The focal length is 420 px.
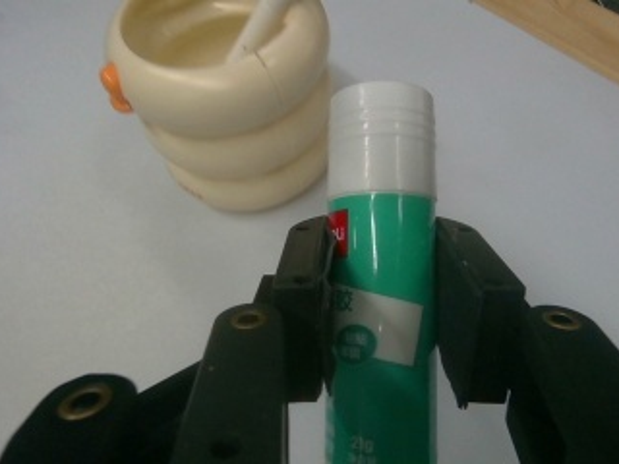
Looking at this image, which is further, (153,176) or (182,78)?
(153,176)

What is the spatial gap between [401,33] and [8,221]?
0.293 meters

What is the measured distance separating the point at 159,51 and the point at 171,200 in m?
0.087

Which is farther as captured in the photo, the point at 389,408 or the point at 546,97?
the point at 546,97

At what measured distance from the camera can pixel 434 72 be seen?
29.0 cm

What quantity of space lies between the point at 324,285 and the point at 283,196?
168 mm

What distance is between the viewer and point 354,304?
0.078 m

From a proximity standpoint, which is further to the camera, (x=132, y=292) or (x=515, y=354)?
(x=132, y=292)

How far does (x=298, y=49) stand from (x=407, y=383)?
0.145 m

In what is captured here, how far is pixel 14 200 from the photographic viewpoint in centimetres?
27.3

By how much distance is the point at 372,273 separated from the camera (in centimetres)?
7.7

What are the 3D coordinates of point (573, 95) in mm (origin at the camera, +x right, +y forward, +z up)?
(177, 269, 91)

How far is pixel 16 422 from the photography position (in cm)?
20.9

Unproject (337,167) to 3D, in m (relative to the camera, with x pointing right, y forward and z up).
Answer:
(0.006, 0.083, 0.013)

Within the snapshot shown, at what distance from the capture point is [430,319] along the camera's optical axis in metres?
0.078

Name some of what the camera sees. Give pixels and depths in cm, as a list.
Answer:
- cream ringed pot (223, 103): 17.4 cm
- green glue stick (383, 261): 7.7 cm

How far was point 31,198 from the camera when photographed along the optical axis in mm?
272

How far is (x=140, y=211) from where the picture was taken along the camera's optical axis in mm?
259
